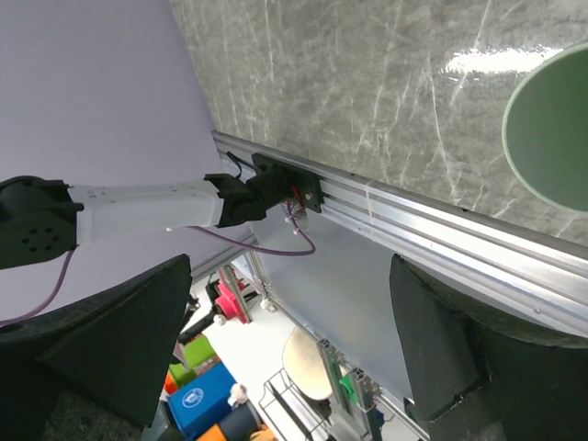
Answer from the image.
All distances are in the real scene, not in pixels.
The direct distance between the point at (64, 118) and the point at (282, 183) works out to 0.43 meters.
The nearer to the camera, of the point at (534, 268) and the point at (568, 34), is the point at (568, 34).
The camera is separated from the point at (282, 183) by 0.62 meters.
The scene depth at the point at (84, 171) is 0.71 meters.
Measured from the camera, the farther of the point at (352, 111) and the point at (208, 67) is the point at (208, 67).
